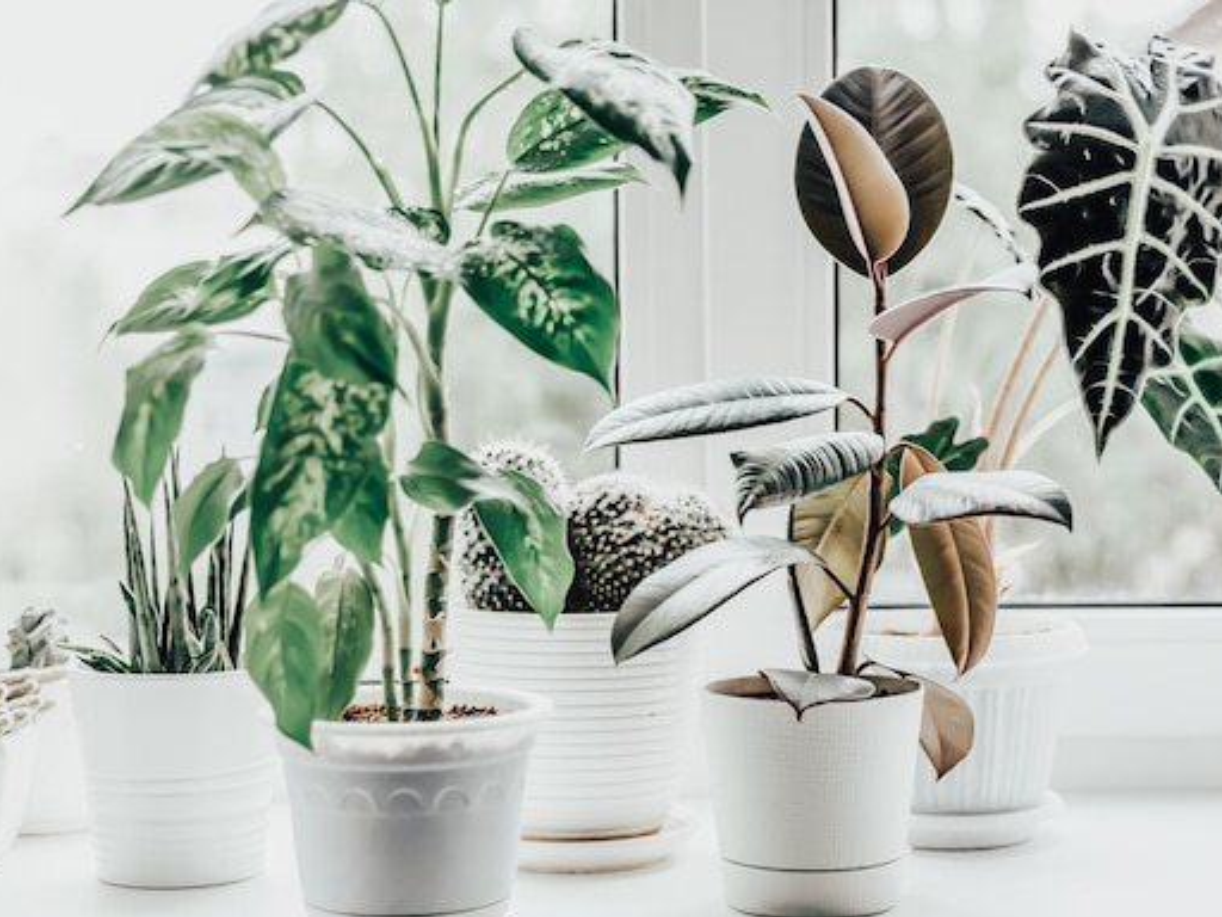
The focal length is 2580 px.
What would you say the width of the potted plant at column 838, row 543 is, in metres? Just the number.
0.28
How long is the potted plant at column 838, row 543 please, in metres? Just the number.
0.49
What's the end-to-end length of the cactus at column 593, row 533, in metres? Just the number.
0.17
